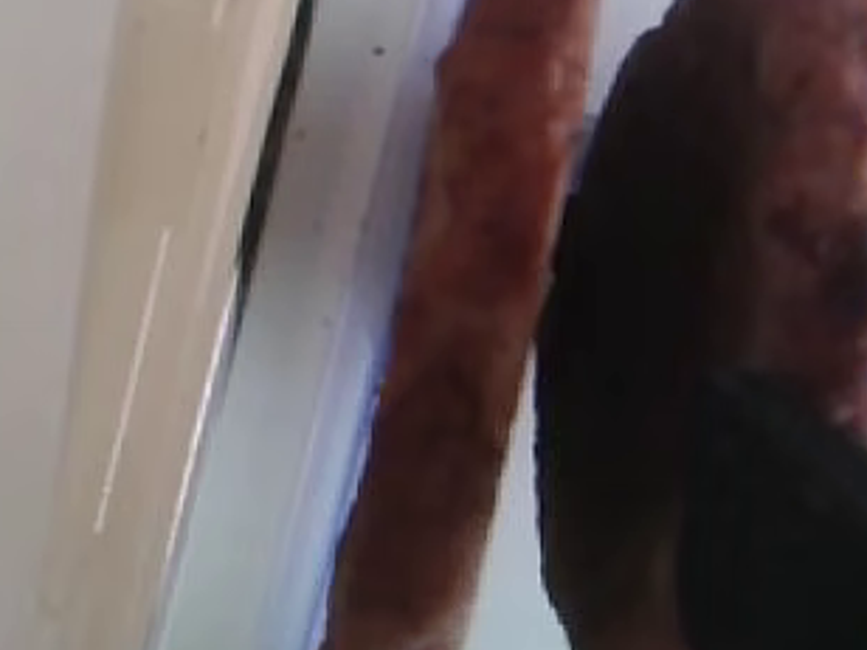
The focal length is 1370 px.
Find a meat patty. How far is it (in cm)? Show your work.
Position in the image: (516, 63)
Edge pixels: (396, 313), (531, 340)
Span in the image = sqrt((531 - 396)^2 + (340 - 313)^2) = 138 px
Physical span ≈ 1.2 cm
Depth = focal length * physical span / span in the image = 1370 * 1.2 / 138 = 11.9 cm
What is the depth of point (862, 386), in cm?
11.9
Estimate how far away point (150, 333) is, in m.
0.211
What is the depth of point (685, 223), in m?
0.152
